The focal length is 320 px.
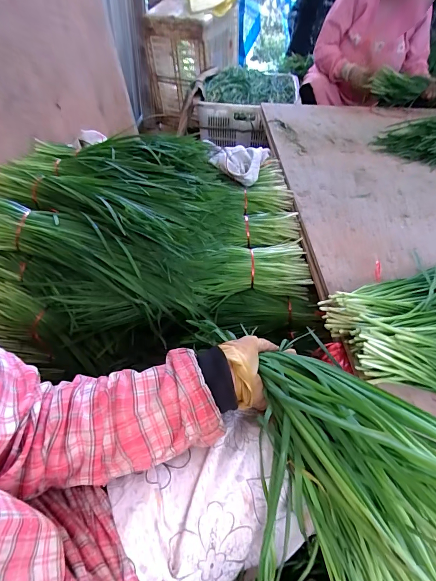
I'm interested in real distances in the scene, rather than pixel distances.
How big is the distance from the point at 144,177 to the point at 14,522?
25.47 inches

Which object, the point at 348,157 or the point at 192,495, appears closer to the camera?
the point at 192,495

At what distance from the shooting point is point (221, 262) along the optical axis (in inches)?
24.71

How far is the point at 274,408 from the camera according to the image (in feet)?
1.050

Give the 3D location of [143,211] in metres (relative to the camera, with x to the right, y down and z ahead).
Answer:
(-0.148, -0.157, 0.638)

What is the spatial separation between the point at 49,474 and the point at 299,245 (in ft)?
1.785

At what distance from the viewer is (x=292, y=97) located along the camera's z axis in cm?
153.0

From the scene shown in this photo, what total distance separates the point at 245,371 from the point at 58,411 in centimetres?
17.4

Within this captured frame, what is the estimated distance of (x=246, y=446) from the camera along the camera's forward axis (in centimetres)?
32.9

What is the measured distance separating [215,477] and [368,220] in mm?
608

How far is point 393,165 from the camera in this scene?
0.915 metres

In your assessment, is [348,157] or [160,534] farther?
[348,157]

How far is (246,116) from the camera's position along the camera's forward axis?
1367 mm

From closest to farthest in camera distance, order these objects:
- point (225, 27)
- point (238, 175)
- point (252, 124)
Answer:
1. point (238, 175)
2. point (252, 124)
3. point (225, 27)

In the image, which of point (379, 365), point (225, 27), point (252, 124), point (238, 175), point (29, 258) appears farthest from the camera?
point (225, 27)

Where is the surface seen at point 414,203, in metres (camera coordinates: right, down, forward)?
(0.468, -0.207, 0.766)

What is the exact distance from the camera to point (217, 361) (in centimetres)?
33.7

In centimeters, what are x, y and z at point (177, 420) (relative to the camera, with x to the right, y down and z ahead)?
(-3.8, 12.2, 30.2)

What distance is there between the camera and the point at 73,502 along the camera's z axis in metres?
0.324

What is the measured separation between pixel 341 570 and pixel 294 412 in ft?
0.391

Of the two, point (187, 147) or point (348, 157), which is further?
point (348, 157)

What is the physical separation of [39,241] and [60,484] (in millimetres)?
426

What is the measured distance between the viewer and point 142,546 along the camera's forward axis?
29.4cm
